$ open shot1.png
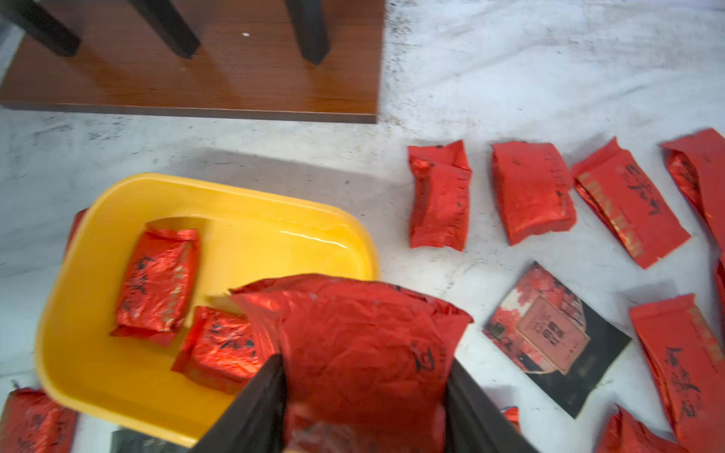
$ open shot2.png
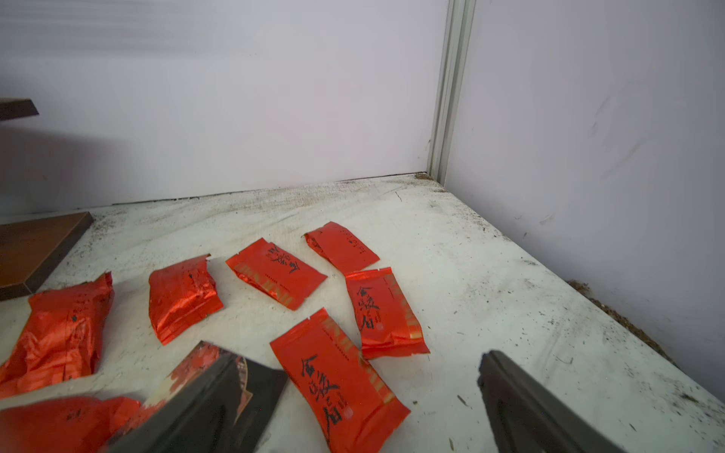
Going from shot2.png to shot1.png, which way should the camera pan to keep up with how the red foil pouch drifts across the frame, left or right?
Right.
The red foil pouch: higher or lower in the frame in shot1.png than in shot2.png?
Higher.
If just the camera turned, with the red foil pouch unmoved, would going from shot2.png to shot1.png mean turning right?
No.
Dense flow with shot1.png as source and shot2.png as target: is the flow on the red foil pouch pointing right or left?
Left.
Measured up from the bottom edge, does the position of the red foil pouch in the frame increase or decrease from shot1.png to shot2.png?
Decrease.
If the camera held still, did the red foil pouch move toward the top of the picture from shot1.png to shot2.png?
No.
